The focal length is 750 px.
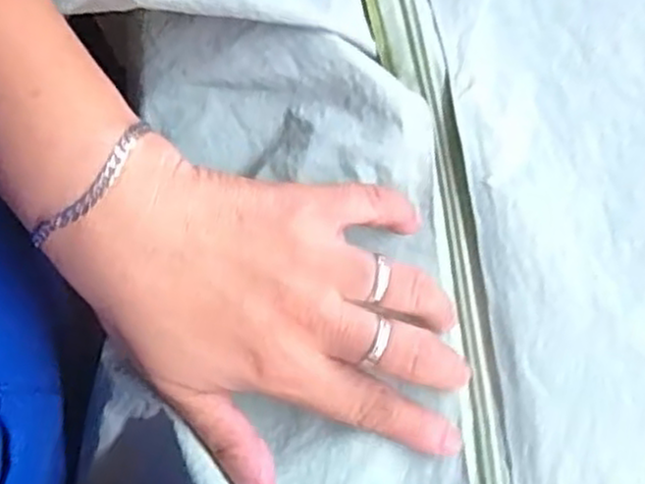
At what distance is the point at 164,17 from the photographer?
30.1cm

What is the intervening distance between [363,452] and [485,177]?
4.55 inches

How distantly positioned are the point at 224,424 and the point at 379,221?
92 millimetres

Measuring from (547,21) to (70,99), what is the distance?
20.0cm

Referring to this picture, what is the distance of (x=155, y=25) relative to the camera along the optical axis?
11.97 inches

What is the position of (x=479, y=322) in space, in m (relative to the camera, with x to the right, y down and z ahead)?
(0.061, 0.032, 0.301)

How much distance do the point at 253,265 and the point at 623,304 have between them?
14.5 cm

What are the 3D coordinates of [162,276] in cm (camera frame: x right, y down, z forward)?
(-5.3, 1.1, 24.5)

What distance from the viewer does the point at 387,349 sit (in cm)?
26.1

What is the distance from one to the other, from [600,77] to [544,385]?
12.9cm

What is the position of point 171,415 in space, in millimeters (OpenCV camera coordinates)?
(-56, 65, 274)

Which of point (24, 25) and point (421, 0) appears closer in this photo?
point (24, 25)

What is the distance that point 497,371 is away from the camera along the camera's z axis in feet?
0.980

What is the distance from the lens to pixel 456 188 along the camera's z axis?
30.2 centimetres

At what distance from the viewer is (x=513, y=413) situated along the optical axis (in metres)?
0.294

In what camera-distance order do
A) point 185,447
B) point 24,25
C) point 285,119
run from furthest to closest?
point 285,119, point 185,447, point 24,25

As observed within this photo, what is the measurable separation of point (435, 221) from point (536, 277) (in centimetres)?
4.3

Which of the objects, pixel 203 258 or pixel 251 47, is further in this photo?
pixel 251 47

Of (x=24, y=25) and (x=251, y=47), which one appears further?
(x=251, y=47)

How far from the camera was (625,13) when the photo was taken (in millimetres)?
327

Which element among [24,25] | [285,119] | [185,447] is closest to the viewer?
[24,25]

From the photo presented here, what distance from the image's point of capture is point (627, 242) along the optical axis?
30.6cm

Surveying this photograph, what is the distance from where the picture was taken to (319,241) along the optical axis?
0.260 m
